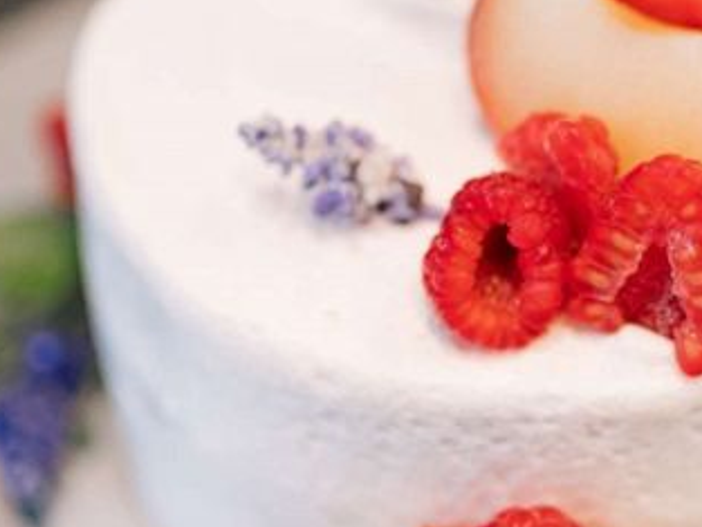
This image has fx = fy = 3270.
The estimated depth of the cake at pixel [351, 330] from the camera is 50.7 cm.
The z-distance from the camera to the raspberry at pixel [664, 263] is 49.7 cm.
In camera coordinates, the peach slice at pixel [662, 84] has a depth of 50.5 cm.
